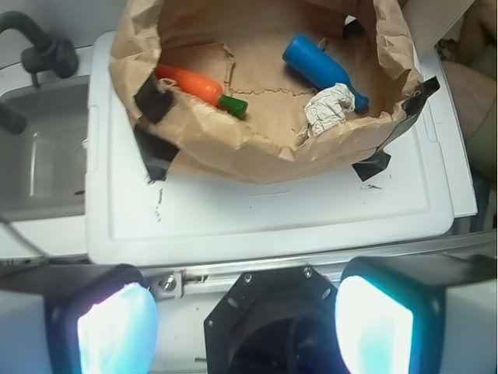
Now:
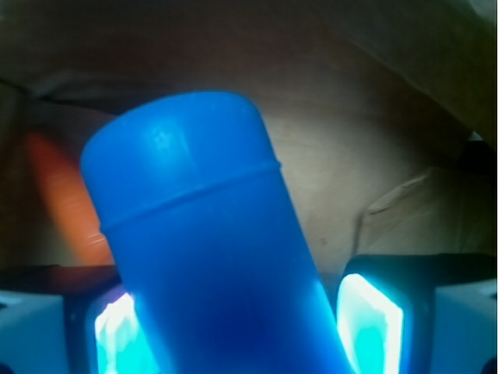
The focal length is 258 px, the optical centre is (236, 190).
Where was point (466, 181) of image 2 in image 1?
[346, 39]
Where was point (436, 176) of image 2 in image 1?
[333, 41]
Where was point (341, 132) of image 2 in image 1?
[288, 34]
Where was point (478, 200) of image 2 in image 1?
[353, 44]
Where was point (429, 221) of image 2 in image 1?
[336, 59]
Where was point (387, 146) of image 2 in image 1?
[308, 35]
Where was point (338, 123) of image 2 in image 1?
[286, 31]
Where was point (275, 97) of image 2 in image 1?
[256, 26]
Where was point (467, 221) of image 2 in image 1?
[351, 54]
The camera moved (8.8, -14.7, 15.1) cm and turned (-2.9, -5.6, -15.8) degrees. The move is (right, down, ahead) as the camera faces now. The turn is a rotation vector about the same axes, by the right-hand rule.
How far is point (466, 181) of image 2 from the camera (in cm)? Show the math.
Match in image 1: (346, 39)
Lens distortion: too large to triangulate
Estimated depth ≈ 12.4 cm
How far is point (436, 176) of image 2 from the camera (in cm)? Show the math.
Match in image 1: (333, 41)
Lens distortion: too large to triangulate
Estimated depth ≈ 12.8 cm
